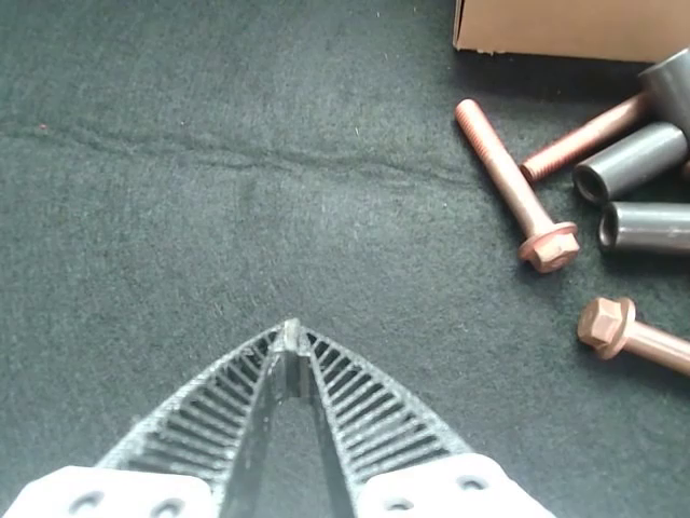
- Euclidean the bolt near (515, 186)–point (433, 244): 1.3 in.
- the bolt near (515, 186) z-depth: 6.4 in.
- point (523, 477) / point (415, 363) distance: 1.7 in.
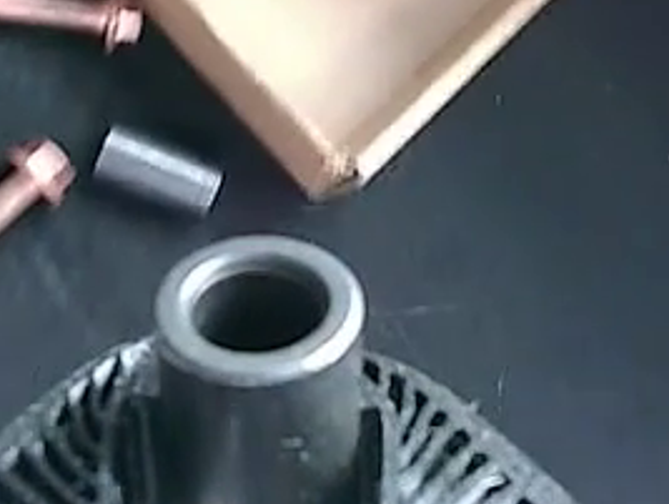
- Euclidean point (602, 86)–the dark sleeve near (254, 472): 11.7 in.
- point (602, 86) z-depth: 15.0 in.
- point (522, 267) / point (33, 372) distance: 6.1 in.
